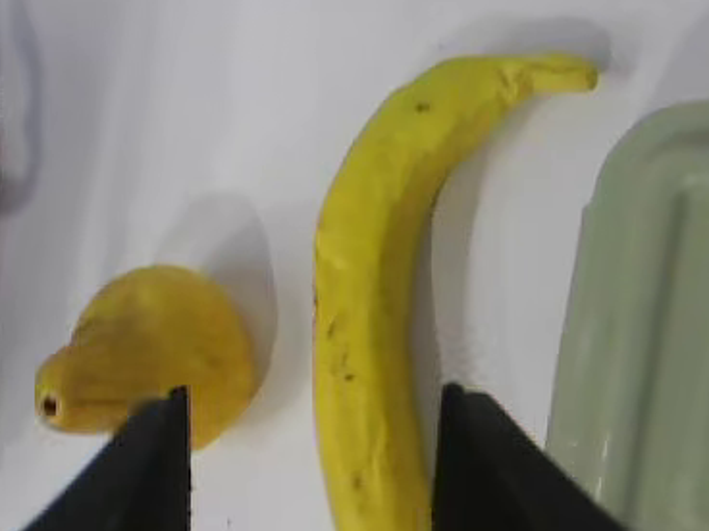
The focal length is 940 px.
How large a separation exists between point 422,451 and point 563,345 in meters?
0.086

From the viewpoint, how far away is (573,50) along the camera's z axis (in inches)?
13.08

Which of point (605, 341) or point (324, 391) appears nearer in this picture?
point (605, 341)

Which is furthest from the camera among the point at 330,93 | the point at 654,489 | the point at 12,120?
the point at 12,120

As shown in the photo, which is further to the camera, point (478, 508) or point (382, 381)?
point (382, 381)

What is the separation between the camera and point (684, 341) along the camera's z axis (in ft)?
0.789

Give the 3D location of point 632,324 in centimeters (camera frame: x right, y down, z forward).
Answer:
(7.1, 1.5, 24.6)

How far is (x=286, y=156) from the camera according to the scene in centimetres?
39.4

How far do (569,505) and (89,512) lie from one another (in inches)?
1.77

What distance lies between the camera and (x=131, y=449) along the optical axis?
0.100 metres

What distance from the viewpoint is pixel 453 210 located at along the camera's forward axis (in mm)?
347

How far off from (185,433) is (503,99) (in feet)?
0.752

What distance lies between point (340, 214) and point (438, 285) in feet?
0.153

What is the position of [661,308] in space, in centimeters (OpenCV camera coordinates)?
(7.8, 1.1, 24.4)

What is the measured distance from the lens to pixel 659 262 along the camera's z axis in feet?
0.806

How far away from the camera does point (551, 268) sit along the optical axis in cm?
32.3

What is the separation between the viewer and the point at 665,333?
243 mm
